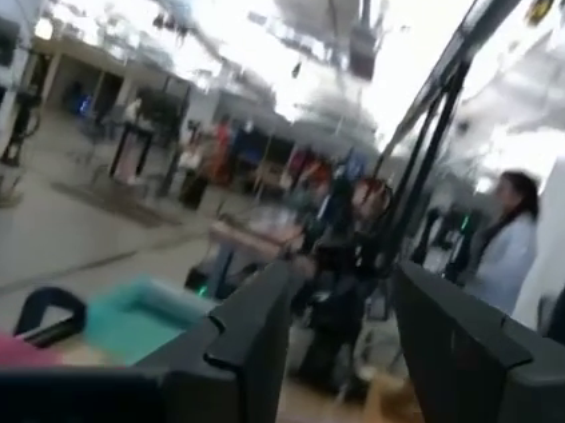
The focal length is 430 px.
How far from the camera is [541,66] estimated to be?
11.810ft

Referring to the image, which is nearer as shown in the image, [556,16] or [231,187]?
[556,16]

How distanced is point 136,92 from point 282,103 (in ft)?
5.87

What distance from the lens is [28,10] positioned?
4.29 metres

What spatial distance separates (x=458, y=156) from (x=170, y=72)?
350.0 centimetres

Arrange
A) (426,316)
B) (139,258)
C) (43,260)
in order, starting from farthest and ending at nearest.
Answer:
(139,258) > (43,260) > (426,316)

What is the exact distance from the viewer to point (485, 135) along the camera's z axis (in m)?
4.32

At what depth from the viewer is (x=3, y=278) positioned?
264.2cm

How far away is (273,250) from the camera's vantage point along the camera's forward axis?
1870 mm

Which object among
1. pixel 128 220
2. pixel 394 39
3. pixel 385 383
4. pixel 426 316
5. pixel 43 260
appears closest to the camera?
pixel 426 316

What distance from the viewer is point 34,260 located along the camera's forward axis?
2.98 meters

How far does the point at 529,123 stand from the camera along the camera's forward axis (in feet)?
13.43

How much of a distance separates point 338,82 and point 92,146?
3.12 meters

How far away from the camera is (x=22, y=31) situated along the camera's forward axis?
4.28 meters

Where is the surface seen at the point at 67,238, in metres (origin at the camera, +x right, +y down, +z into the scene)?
(-1.723, 0.214, 3.583)

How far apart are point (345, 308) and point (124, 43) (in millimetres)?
5467

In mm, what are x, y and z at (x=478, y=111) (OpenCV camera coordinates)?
(2005, -1023, 4273)

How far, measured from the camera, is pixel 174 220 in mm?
5198

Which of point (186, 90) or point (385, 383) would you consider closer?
point (385, 383)

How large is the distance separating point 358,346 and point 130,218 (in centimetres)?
432.9

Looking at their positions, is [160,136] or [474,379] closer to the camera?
[474,379]

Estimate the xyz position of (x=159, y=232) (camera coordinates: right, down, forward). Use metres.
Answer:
(-1.267, 0.221, 4.586)

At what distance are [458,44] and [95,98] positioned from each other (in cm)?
421.6
